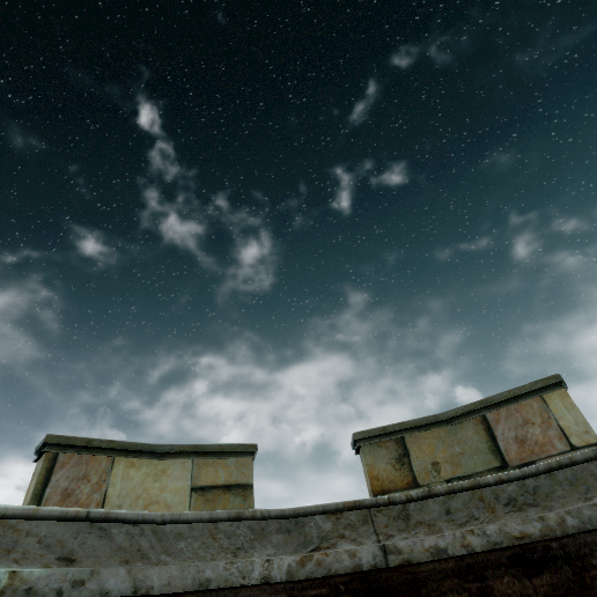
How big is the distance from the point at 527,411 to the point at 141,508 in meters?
4.14

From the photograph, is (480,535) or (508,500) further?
(508,500)

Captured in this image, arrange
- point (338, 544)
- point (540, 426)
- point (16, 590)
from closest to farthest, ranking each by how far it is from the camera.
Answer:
1. point (16, 590)
2. point (338, 544)
3. point (540, 426)

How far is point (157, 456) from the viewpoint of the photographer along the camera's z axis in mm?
4102

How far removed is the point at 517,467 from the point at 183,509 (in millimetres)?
3439

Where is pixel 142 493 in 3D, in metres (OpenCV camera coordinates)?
(-1.59, 2.00, 3.81)

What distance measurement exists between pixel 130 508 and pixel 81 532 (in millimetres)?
2934

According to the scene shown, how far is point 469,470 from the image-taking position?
4.05 m

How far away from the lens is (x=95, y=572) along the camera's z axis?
1.11m

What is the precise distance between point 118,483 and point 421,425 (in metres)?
3.35

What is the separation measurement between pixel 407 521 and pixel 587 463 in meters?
0.73

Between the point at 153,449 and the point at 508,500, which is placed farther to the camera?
the point at 153,449

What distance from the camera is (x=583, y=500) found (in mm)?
1385

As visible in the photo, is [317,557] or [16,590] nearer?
[16,590]

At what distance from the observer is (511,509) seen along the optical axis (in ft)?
4.84

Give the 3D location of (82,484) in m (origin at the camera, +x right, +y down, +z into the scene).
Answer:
(-2.08, 1.80, 3.61)

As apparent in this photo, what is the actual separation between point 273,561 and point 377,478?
10.7 feet

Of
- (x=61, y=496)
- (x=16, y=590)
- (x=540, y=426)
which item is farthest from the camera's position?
(x=540, y=426)

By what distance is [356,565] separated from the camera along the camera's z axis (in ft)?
4.44

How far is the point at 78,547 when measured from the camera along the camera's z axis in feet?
3.91

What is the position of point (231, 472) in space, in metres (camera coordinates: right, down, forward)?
(-0.75, 1.97, 4.21)

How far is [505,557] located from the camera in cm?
136

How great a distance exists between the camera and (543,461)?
3772 millimetres
